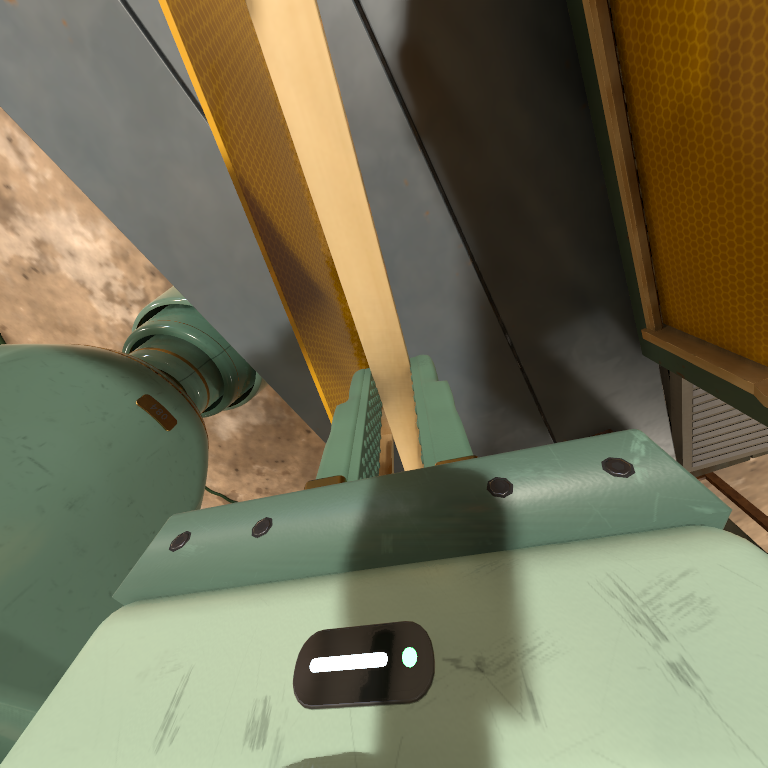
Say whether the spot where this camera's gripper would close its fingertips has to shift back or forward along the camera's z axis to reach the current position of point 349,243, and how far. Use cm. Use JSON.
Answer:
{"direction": "back", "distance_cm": 3.9}

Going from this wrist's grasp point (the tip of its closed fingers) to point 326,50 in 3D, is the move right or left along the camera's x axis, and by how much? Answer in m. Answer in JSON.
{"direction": "left", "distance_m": 0.023}

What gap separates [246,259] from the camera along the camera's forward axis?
0.297 metres

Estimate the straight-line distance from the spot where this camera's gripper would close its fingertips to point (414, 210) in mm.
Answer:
200

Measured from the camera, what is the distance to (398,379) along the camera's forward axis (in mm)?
144

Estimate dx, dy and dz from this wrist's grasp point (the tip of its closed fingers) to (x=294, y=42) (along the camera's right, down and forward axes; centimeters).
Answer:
(-3.2, -9.8, -6.6)

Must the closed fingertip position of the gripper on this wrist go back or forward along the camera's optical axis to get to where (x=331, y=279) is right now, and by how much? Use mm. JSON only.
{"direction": "forward", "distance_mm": 98}

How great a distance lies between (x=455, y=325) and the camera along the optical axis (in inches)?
12.91

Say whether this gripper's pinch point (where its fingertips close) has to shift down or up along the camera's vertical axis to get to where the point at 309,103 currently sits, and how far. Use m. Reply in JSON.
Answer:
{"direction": "up", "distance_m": 0.086}

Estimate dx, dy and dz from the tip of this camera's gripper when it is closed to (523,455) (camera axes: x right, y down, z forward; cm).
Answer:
(2.3, 1.8, -9.2)

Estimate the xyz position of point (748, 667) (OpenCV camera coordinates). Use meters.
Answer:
(0.037, 0.029, 0.030)

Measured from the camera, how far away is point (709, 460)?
54.6 centimetres

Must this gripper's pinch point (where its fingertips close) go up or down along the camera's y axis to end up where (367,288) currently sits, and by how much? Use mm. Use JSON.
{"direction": "up", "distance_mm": 37}

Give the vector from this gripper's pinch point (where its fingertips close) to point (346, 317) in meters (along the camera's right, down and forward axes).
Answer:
(-0.041, -0.060, 0.125)

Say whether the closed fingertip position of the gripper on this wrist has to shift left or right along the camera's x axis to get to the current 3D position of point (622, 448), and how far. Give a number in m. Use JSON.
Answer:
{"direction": "right", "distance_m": 0.039}

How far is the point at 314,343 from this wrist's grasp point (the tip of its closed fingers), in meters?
0.071

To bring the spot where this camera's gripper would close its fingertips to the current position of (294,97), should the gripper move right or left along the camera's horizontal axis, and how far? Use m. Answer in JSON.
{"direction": "left", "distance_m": 0.034}

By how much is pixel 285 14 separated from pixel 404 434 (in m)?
0.159
